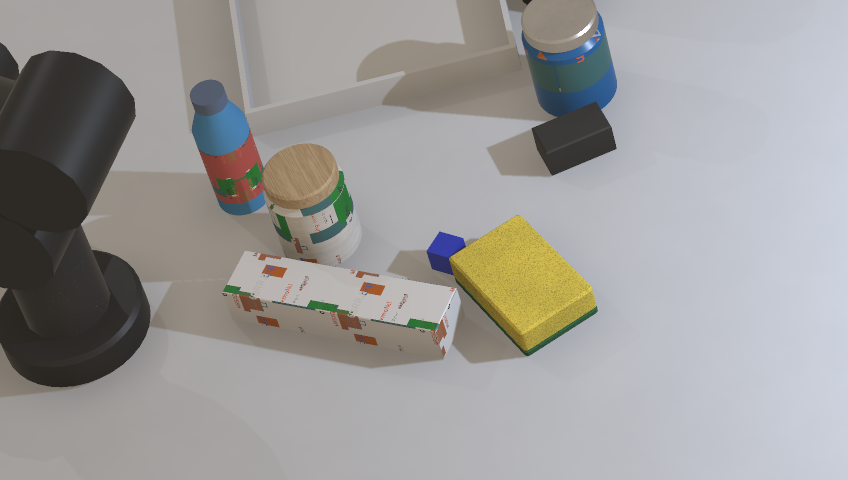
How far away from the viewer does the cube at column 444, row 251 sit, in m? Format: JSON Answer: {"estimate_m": 2.84}
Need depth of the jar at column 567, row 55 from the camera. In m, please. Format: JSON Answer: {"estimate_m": 2.88}
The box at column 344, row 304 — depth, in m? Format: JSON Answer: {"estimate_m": 2.80}
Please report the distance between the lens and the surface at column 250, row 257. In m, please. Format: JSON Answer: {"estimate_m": 2.86}
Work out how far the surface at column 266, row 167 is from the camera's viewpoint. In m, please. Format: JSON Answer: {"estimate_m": 2.85}
